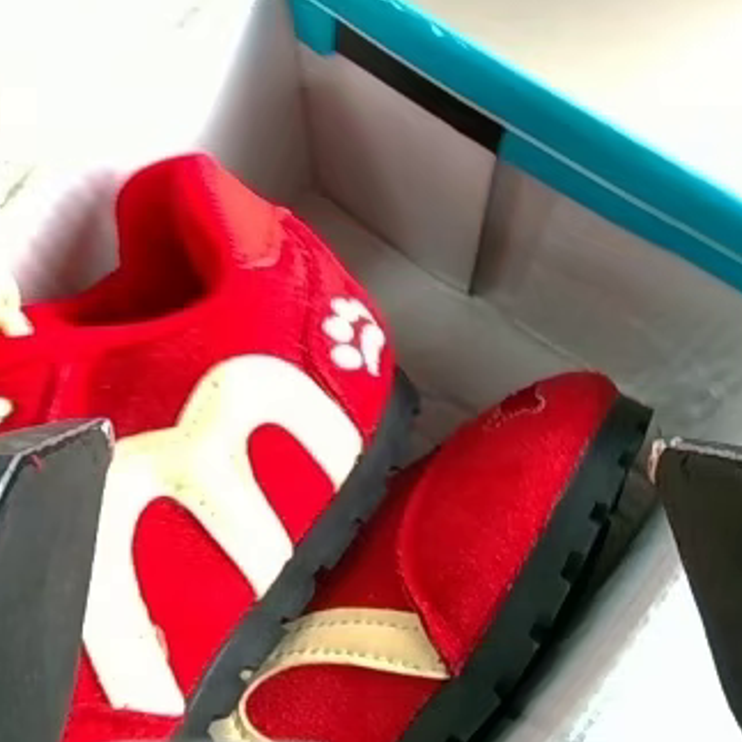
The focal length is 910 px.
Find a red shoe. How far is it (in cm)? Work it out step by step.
Pixel: (410, 660)
Edge pixels: (366, 526), (543, 657)
Span in pixels = √((543 - 366)² + (657 - 526)²) = 220 px
Real span ≈ 4.0 cm
Distance = focal length × real span / span in pixels = 910 × 4.0 / 220 = 16.5 cm
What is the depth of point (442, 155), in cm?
17.8
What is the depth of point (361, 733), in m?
0.148
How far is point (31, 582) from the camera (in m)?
0.076
